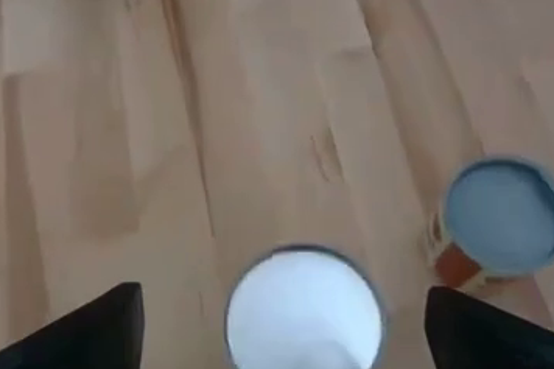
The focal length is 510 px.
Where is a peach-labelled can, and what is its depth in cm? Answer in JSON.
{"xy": [498, 237], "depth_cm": 25.7}
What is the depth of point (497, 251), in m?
0.253
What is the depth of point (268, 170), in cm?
33.7
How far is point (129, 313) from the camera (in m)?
0.092
